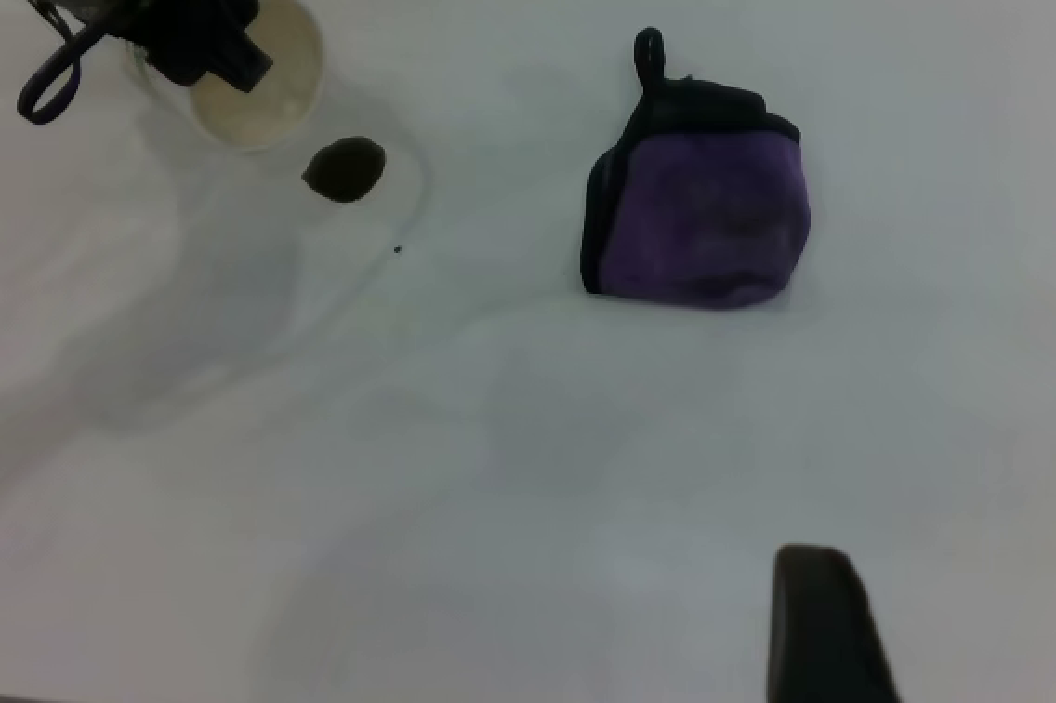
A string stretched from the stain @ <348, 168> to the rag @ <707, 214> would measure 0.201 m.
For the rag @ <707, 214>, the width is 0.113 m.
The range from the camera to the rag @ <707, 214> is 0.560 m.
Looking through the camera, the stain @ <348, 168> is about 0.619 m away.
